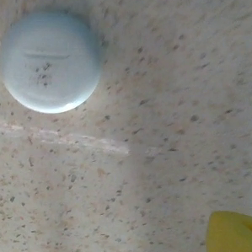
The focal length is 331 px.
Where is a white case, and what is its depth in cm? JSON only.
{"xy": [51, 62], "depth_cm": 15.4}
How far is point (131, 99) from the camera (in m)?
0.176
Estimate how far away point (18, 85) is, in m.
0.158
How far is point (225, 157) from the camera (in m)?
0.184
